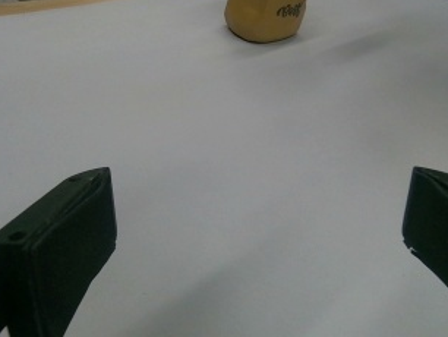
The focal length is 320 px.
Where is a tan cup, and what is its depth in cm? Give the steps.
Pixel: (265, 8)
Opposite edges: (224, 13), (303, 13)
Size in the image = 303 − 224 = 79 px
Actual size ≈ 8.1 cm
Depth = focal length × actual size ÷ size in the image = 320 × 8.1 ÷ 79 = 32.8 cm
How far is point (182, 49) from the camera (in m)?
0.303
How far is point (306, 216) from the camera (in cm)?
17.6
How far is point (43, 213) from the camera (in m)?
0.067
